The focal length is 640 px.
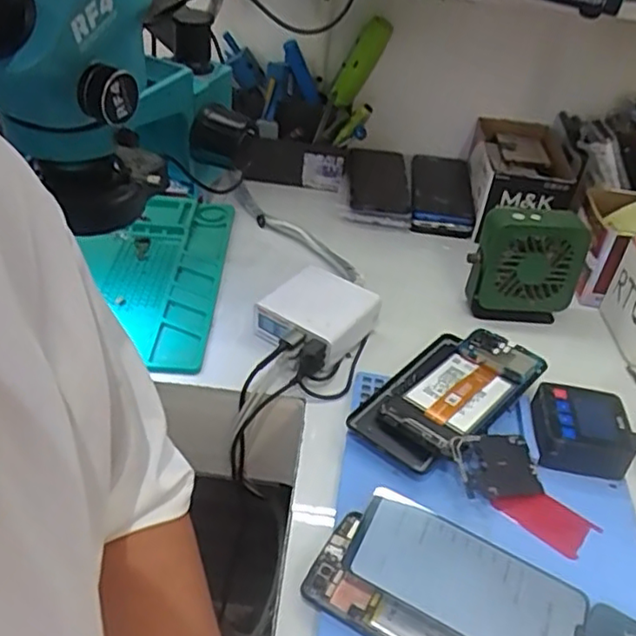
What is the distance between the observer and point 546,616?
1.267 feet

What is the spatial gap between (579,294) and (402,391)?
0.931 feet

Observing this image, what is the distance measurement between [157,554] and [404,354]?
1.021 feet

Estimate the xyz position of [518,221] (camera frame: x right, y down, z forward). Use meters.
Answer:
(0.186, -0.090, 0.591)

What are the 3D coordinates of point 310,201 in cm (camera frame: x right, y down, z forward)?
(-1.0, -15.4, 83.8)

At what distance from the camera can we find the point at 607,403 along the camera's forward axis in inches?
20.40

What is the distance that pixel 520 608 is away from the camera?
15.23 inches

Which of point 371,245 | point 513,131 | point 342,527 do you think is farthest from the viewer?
point 513,131

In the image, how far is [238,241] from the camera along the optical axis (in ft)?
2.493

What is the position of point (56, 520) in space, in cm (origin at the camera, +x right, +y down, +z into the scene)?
(-10.4, 8.0, 25.3)

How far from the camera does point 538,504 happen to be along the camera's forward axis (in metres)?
0.466

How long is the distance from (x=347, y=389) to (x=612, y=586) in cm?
24.1

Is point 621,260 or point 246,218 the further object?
point 246,218

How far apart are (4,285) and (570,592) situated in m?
0.373

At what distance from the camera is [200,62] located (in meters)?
0.568

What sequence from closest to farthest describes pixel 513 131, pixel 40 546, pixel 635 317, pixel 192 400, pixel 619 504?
1. pixel 40 546
2. pixel 619 504
3. pixel 192 400
4. pixel 635 317
5. pixel 513 131

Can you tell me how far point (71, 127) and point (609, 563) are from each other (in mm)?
461

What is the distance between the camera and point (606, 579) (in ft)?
1.381

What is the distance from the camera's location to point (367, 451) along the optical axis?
0.488 metres

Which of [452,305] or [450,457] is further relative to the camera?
[452,305]

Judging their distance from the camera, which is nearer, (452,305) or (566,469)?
(566,469)

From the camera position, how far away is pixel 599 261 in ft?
2.131

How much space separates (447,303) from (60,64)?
1.425 ft
